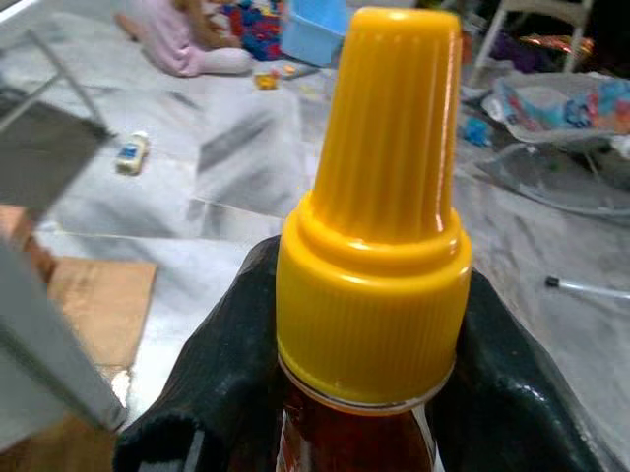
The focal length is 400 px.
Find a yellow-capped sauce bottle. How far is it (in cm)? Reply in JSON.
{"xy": [374, 226], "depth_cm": 5.6}
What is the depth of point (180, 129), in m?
1.191
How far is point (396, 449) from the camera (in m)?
0.064
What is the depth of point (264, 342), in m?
0.060
